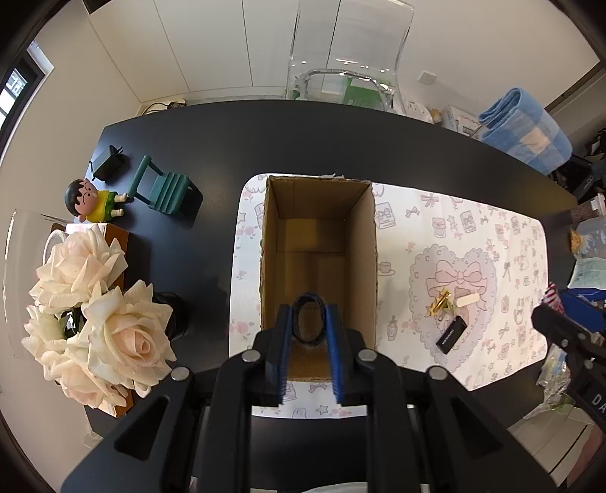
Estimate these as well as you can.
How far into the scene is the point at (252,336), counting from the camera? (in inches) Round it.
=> 12
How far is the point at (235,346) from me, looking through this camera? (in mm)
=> 308
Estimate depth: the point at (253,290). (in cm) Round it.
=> 32
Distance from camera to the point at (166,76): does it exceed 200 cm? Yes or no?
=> no
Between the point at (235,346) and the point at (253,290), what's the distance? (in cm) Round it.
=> 9
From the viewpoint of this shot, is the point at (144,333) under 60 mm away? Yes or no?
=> no
